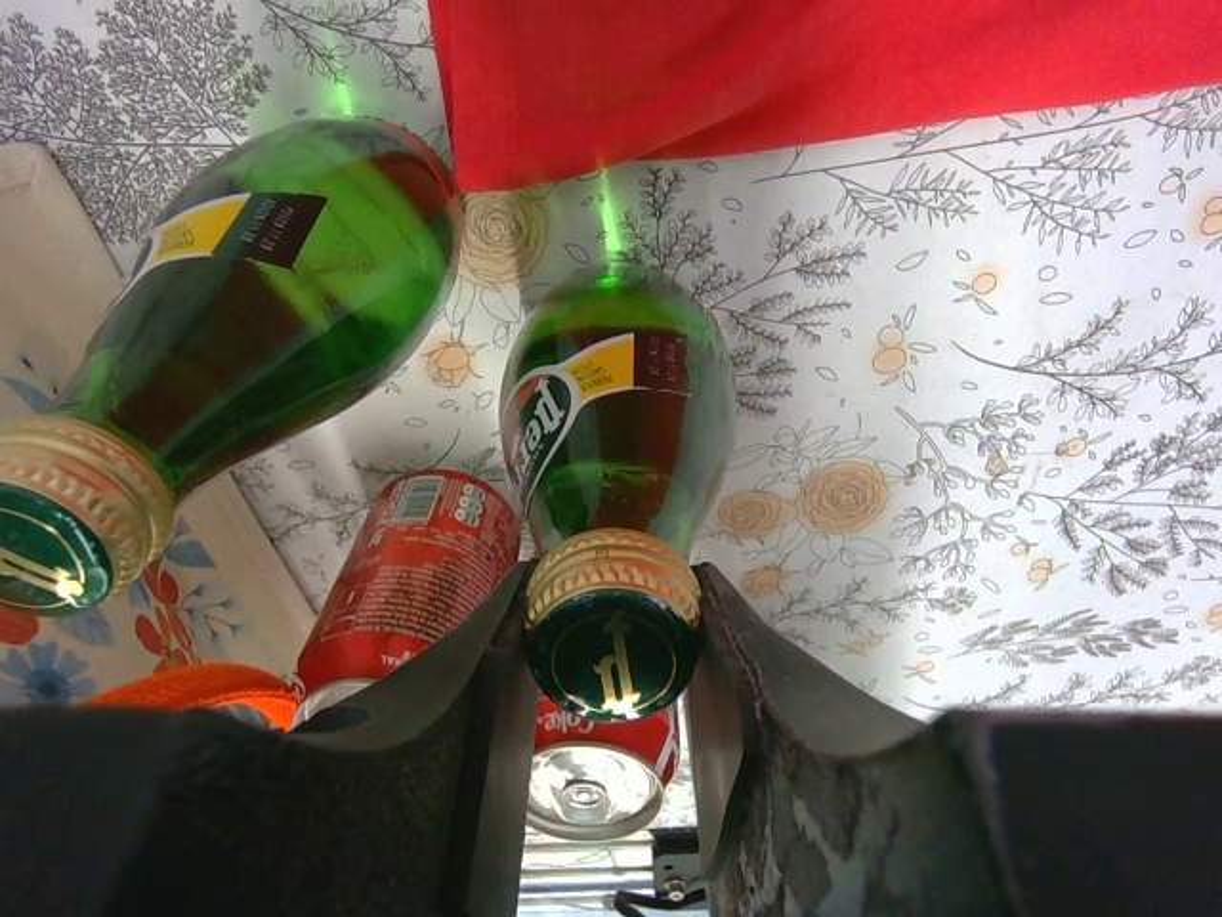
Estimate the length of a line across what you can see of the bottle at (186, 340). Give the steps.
Real size ≈ 4.2 cm
Edges: (131, 271), (270, 444)
Size in pixels = √((270 - 131)² + (444 - 271)²) = 222 px
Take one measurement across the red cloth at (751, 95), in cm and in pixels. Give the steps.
Real size ≈ 21.2 cm
Edges: (445, 95), (1123, 95)
Size in pixels = 1123 - 445 = 678 px
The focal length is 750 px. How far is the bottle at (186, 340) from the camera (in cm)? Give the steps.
Distance from the camera = focal length × real size / size in pixels = 750 × 4.2 / 222 = 14.2 cm
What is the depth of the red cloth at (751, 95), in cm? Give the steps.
Distance from the camera = focal length × real size / size in pixels = 750 × 21.2 / 678 = 23.5 cm
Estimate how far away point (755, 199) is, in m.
0.257
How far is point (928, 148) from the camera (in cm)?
24.7
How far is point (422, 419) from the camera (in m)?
0.306
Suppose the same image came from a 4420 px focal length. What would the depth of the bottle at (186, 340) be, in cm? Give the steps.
Distance from the camera = focal length × real size / size in pixels = 4420 × 4.2 / 222 = 83.6 cm
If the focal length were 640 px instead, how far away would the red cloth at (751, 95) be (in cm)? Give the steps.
Distance from the camera = focal length × real size / size in pixels = 640 × 21.2 / 678 = 20.0 cm
